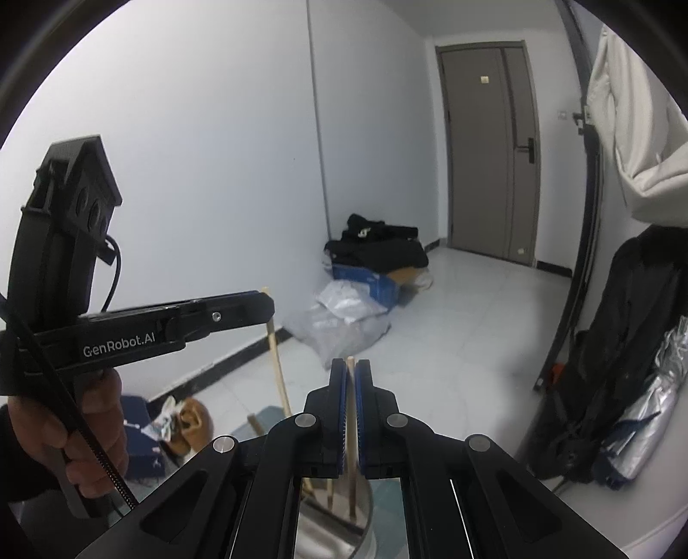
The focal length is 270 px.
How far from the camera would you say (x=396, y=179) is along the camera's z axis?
1711mm

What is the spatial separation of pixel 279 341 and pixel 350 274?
491 mm

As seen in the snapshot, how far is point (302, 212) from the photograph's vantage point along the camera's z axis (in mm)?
1207

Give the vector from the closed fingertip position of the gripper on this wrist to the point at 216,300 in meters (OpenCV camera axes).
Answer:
(-0.074, -0.035, 0.001)

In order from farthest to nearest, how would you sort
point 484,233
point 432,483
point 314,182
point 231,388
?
1. point 484,233
2. point 314,182
3. point 231,388
4. point 432,483

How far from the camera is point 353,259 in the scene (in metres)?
1.253

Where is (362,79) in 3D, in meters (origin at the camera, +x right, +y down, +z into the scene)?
(0.065, -1.326, 1.202)

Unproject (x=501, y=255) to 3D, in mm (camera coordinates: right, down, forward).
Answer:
(1366, -388, 2129)

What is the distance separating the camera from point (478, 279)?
5.815ft

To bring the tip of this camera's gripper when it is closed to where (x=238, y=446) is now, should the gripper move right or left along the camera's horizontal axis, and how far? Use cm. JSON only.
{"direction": "left", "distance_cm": 3.5}

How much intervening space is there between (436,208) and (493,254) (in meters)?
0.683

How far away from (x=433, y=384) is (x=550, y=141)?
2035mm

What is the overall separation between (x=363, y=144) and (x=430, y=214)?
41.84 inches

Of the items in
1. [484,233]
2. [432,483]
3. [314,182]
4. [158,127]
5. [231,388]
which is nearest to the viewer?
[432,483]

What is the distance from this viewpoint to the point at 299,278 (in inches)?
51.11

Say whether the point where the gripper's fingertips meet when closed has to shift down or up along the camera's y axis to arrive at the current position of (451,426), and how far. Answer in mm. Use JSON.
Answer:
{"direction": "down", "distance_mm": 399}

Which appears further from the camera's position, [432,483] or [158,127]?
[158,127]

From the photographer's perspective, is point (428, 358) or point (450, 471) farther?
point (428, 358)

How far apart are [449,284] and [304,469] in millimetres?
1812

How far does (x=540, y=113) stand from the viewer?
1296mm

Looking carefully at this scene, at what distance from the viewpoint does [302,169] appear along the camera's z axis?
1.127 metres

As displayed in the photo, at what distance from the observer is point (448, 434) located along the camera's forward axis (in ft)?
2.481

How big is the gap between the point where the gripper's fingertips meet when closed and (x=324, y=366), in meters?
0.988

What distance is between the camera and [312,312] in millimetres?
1292

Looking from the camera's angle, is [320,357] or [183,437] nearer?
[183,437]

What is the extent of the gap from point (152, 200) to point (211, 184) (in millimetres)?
245

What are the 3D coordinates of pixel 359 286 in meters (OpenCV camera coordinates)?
(0.037, -0.059, 1.348)
